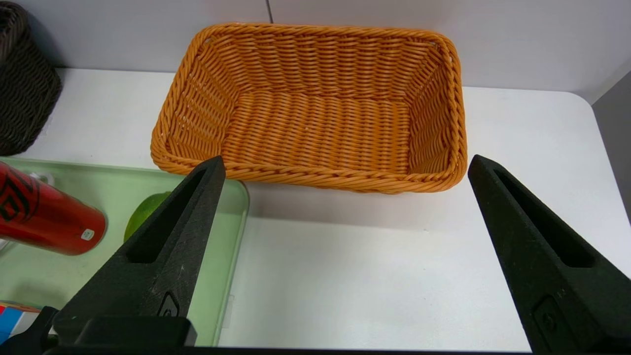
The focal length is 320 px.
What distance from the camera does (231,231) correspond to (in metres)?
0.35

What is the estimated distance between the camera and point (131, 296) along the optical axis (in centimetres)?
6.4

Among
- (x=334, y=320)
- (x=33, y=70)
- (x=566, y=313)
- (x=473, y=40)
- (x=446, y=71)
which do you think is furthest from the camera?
(x=33, y=70)

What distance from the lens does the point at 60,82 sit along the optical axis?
1.530 feet

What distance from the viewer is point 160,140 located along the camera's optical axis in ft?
1.01

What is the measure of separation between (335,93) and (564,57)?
0.27 metres

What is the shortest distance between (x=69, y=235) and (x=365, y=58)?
365 mm

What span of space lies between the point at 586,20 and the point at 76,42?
2.038ft

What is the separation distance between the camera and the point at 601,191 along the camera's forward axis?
0.35 meters

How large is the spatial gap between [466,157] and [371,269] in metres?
0.14

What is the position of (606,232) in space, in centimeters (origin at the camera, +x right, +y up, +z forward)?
(29.9, -5.6, 32.9)

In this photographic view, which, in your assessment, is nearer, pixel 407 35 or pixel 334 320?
pixel 334 320

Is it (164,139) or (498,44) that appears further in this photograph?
(498,44)

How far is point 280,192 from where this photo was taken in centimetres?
37.3

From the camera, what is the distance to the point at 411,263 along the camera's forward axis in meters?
0.33

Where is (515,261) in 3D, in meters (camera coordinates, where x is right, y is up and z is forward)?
(0.054, -0.022, 0.087)

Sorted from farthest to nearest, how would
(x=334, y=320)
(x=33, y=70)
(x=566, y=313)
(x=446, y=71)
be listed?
(x=33, y=70), (x=446, y=71), (x=334, y=320), (x=566, y=313)

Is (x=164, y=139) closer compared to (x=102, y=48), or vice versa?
(x=164, y=139)

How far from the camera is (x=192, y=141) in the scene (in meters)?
0.35

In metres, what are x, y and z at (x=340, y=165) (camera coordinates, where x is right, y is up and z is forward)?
(0.026, 0.016, 0.371)

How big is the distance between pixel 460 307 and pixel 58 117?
1.836 ft

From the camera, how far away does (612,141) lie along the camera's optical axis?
42.9cm

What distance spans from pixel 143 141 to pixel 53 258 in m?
0.17
